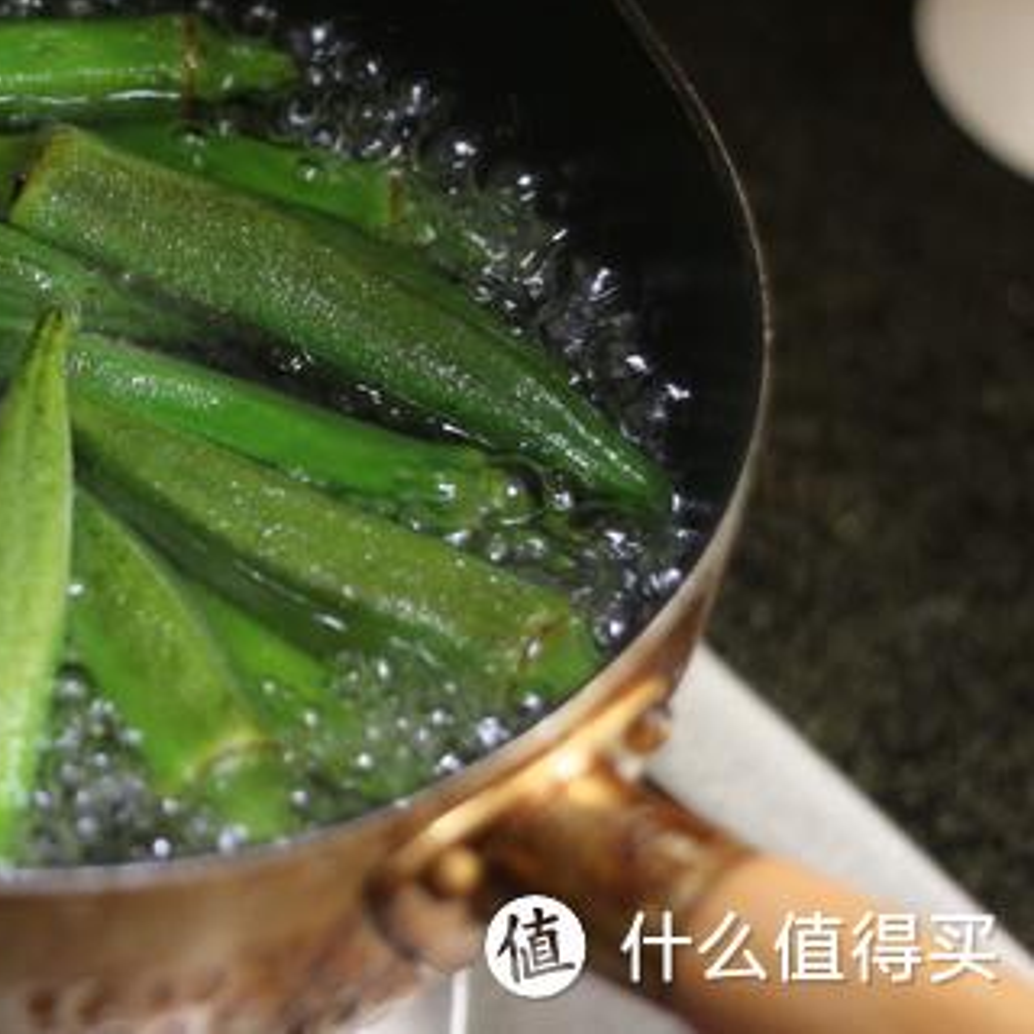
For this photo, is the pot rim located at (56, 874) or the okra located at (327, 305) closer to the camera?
The pot rim
